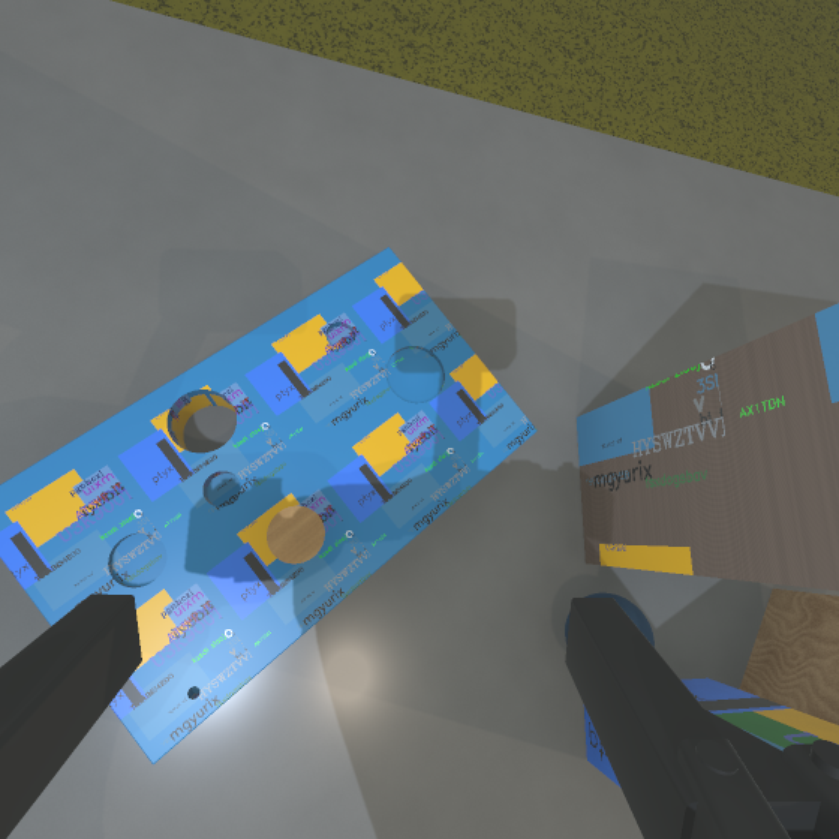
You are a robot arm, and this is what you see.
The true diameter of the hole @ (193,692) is 0.4 cm.
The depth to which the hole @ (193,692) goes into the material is 0.7 cm.
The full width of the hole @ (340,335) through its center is 1.4 cm.
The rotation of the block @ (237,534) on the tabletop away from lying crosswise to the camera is 40°.
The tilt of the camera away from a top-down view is 18°.
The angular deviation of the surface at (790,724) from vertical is 0°.
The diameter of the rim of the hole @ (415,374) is 2.9 cm.
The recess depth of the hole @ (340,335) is 0.4 cm.
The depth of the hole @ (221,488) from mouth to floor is 0.9 cm.
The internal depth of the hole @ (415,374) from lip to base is 0.3 cm.
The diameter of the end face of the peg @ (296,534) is 2.2 cm.
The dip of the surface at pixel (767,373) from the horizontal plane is 90°.
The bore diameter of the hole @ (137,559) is 2.1 cm.
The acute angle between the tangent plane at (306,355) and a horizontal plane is 0°.
